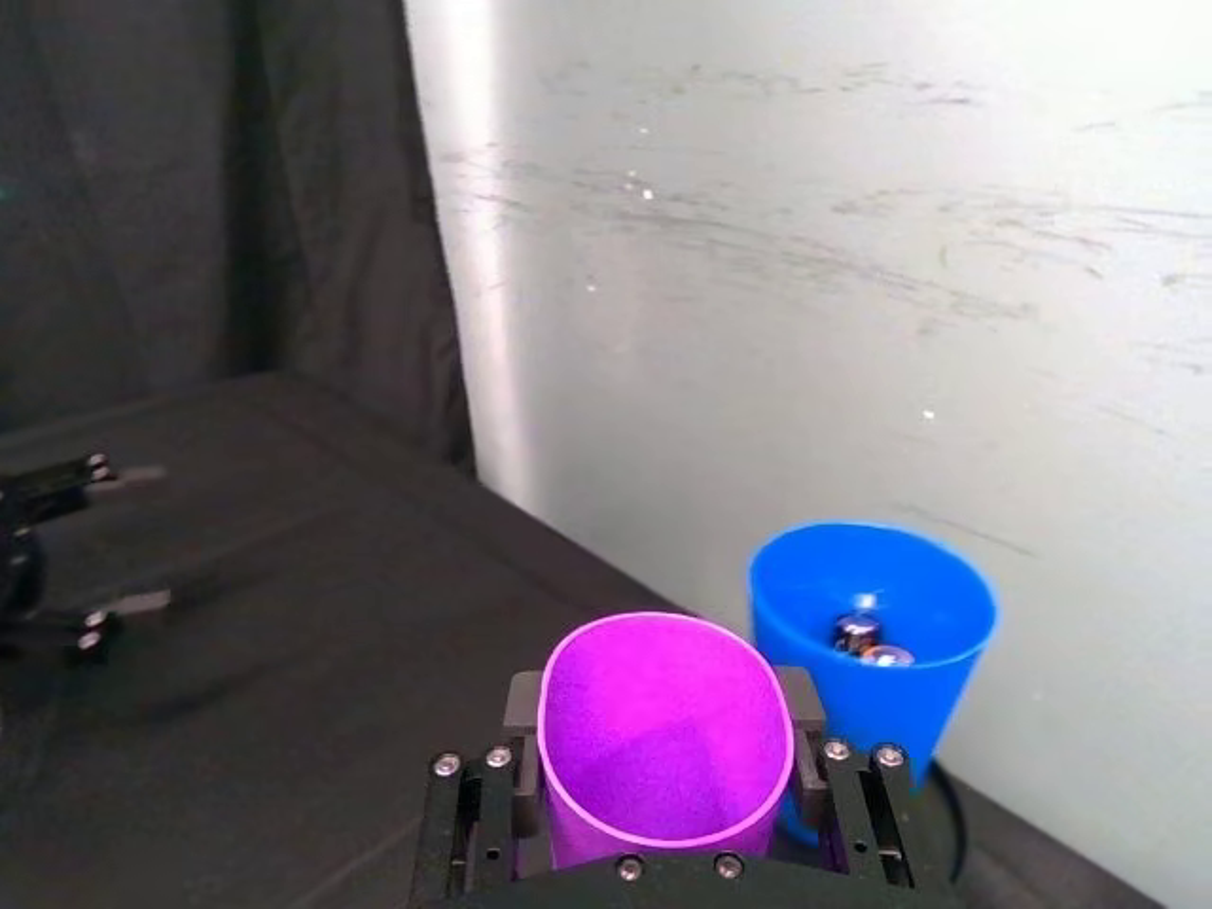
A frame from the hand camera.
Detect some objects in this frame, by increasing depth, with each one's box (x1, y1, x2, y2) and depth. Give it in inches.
battery: [860, 644, 915, 667]; 8.3 in
blue cup: [750, 523, 996, 784]; 8.4 in
battery: [833, 612, 881, 655]; 8.6 in

